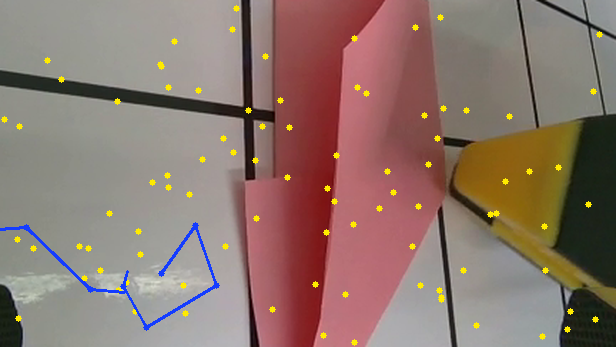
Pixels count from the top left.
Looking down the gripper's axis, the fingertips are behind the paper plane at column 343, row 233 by 0.092 m.
